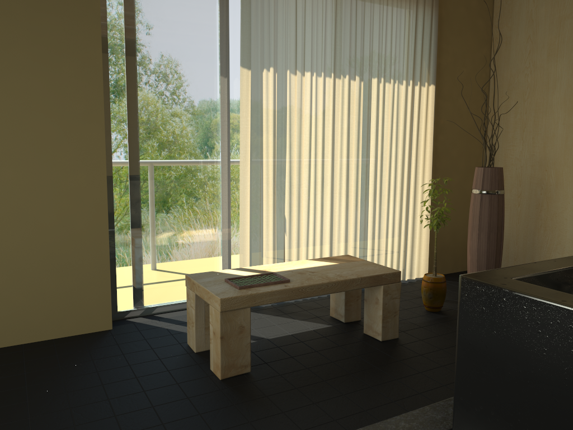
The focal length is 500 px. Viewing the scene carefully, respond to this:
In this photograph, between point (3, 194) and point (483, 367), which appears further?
point (3, 194)

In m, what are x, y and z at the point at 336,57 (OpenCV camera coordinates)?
(0.36, -1.08, 3.56)

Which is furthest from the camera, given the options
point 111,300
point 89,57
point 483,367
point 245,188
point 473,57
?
point 473,57

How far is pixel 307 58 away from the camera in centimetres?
345

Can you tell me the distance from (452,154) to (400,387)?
8.33ft

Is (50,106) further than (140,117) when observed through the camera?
No

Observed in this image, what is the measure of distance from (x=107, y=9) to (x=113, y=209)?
121 centimetres

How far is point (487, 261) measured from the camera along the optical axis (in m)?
3.48

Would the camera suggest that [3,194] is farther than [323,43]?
No

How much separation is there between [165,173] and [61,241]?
2.52 ft

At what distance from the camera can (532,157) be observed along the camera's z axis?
4103 mm

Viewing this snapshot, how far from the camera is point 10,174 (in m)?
2.67

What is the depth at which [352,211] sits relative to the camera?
3796 millimetres

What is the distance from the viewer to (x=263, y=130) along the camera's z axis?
131 inches

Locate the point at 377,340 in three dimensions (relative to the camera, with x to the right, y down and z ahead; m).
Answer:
(0.53, 0.77, 2.86)

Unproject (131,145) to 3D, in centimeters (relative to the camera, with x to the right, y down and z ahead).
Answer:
(-98, -39, 313)

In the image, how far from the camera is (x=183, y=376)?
2400 mm

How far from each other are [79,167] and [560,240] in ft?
11.7

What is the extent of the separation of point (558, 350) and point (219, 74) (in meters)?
2.77

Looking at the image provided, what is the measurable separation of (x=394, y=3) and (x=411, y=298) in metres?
2.23

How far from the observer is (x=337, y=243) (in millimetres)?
3749

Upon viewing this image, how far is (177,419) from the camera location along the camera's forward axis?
2022mm

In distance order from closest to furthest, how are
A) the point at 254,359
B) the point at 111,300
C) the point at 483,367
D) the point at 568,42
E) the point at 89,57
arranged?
the point at 483,367
the point at 254,359
the point at 89,57
the point at 111,300
the point at 568,42
